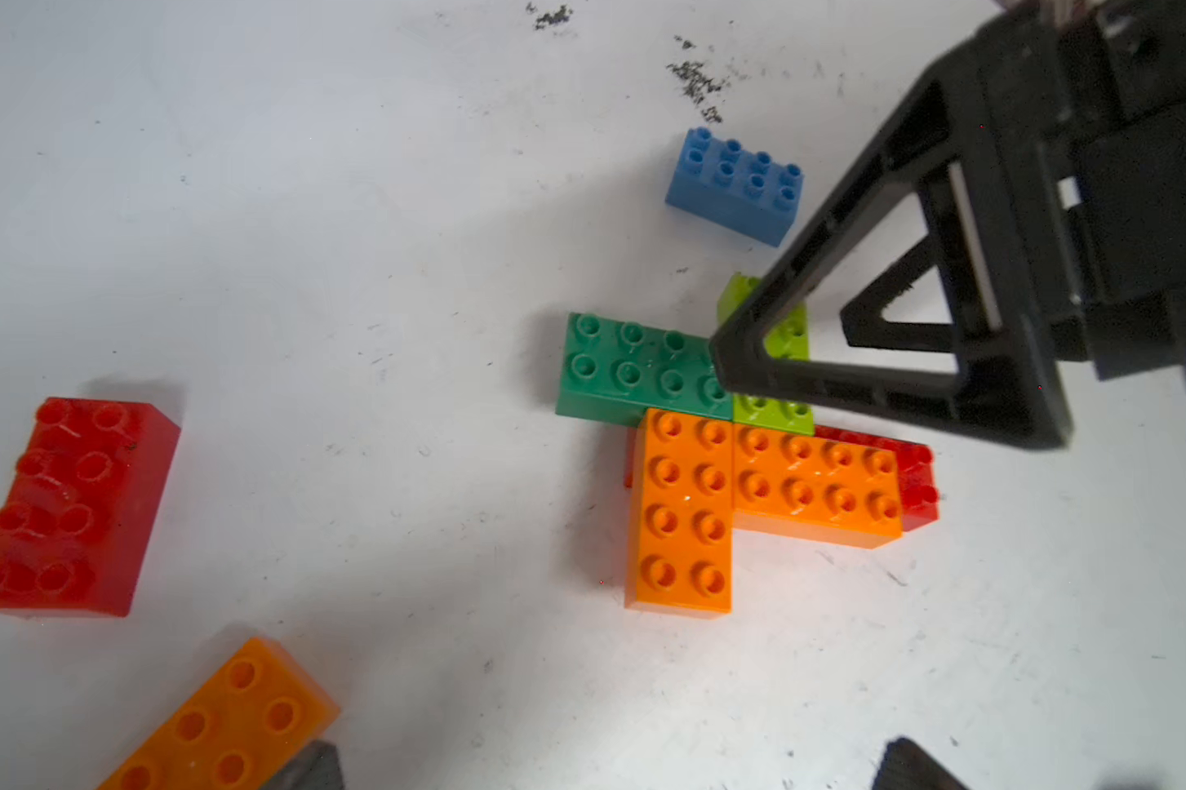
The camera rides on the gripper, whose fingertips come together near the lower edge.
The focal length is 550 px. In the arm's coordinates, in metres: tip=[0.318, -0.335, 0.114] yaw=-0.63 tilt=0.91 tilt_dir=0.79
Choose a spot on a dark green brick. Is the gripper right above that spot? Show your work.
Dark green brick: at (628, 369)
Spot straight below the gripper: (552, 744)
Offset right in the image ≈ 0.019 m
Offset up in the image ≈ 0.114 m
Image right, in the arm's axes = (cos(yaw), sin(yaw)) = (cos(-0.63), sin(-0.63)) = (0.808, -0.589)
Image up, in the arm's axes = (-sin(yaw), cos(yaw)) = (0.589, 0.808)
Move = offset right · image right + offset up · image up = 0.019 · (0.808, -0.589) + 0.114 · (0.589, 0.808) = (0.082, 0.081) m
Target = tip + move = (0.318, -0.335) + (0.082, 0.081) = (0.400, -0.254) m
Distance to move = √(0.082² + 0.081²) = 0.115 m
Lined up (within 0.02 m)? 0.115 ≥ 0.02, so no
